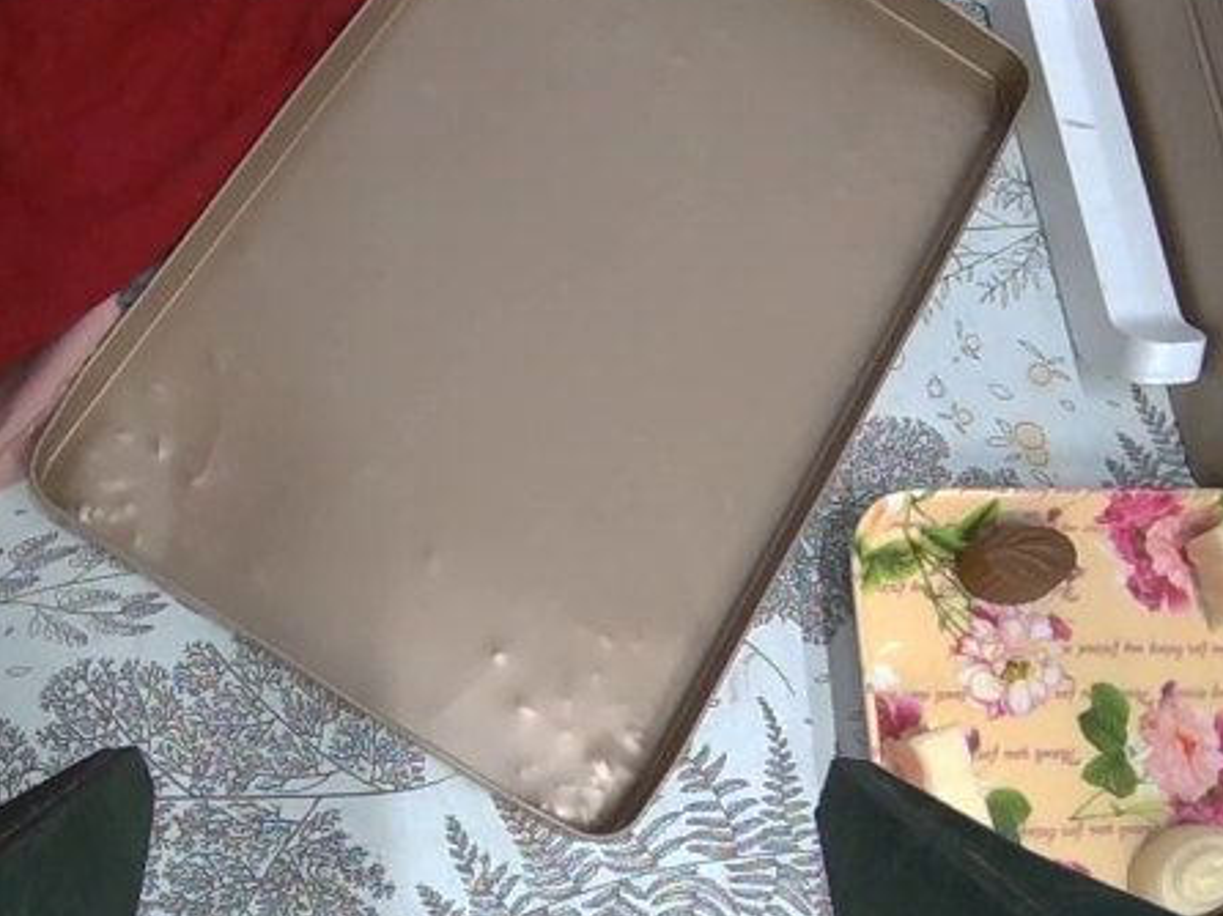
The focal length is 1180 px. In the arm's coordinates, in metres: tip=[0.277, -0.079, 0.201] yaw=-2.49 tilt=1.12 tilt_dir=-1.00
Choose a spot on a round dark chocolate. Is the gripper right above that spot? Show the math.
Round dark chocolate: at (1013, 563)
Where the gripper would land: (381, 855)
Offset right in the picture: about 0.194 m
Offset up in the picture: about 0.092 m
Picture right, in the arm's axes = (cos(yaw), sin(yaw)) = (cos(-2.49), sin(-2.49)) = (-0.795, -0.606)
Picture up, in the arm's axes = (-sin(yaw), cos(yaw)) = (0.606, -0.795)
Move = offset right * picture right + offset up * picture up = 0.194 * (-0.795, -0.606) + 0.092 * (0.606, -0.795) = (-0.098, -0.191) m
New position = tip + move = (0.277, -0.079) + (-0.098, -0.191) = (0.179, -0.270) m
Distance to move = sqrt((-0.098)^2 + (-0.191)^2) = 0.215 m
Lined up (within 0.02 m)? 0.215 >= 0.02, so no
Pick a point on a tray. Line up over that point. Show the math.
Tray: at (464, 404)
Where the gripper would land: (381, 855)
Offset right in the picture: about 0.021 m
Offset up in the picture: about 0.138 m
Picture right, in the arm's axes = (cos(yaw), sin(yaw)) = (cos(-2.49), sin(-2.49)) = (-0.795, -0.606)
Picture up, in the arm's axes = (-sin(yaw), cos(yaw)) = (0.606, -0.795)
Move = offset right * picture right + offset up * picture up = 0.021 * (-0.795, -0.606) + 0.138 * (0.606, -0.795) = (0.067, -0.122) m
New position = tip + move = (0.277, -0.079) + (0.067, -0.122) = (0.344, -0.201) m
Distance to move = sqrt(0.067^2 + (-0.122)^2) = 0.139 m
Lined up to begin with (within 0.02 m)? 0.139 >= 0.02, so no
